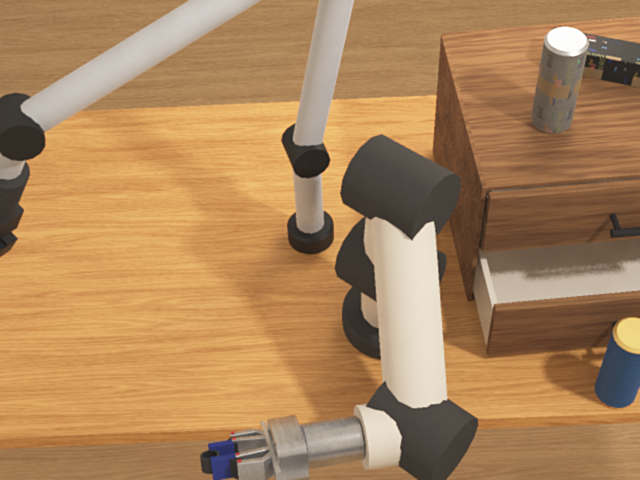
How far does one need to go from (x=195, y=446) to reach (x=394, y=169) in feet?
4.45

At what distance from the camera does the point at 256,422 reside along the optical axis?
127.0cm

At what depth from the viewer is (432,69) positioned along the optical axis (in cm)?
316.1

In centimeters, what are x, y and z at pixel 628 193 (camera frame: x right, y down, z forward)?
(38.5, -5.8, 122.1)

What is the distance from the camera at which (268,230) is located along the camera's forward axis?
1484 millimetres

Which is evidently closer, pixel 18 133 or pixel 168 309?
pixel 18 133

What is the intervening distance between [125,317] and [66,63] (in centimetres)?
206.3

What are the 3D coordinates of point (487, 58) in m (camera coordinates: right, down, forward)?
(0.234, -0.254, 1.369)

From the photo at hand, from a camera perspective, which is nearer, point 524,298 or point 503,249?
point 503,249

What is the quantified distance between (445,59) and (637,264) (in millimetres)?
403

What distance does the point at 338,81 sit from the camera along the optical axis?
10.297 ft

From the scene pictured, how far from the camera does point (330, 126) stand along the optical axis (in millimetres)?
1629

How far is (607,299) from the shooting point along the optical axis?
124.1 centimetres

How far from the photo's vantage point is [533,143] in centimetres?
125.6

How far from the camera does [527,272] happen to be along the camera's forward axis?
1404 mm

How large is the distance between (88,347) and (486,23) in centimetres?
231.4

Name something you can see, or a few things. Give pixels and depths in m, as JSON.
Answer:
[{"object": "cap", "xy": [207, 460], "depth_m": 1.119}]

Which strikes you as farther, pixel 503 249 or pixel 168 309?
pixel 168 309
